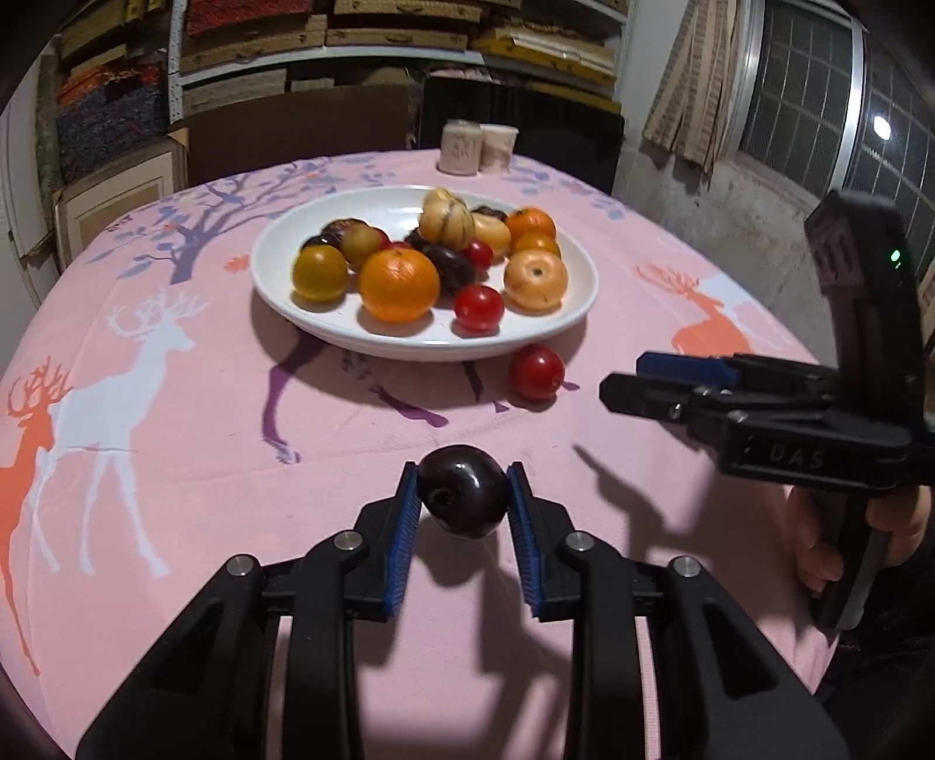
[INFO] farther of the dark purple fruit located at (462, 484) and the white plate: white plate
[INFO] the dark purple fruit located at (462, 484) aperture needed (metres): 0.026
[INFO] 3D distance between the white plate located at (394, 209) and the dark purple fruit located at (462, 484) (metres): 0.306
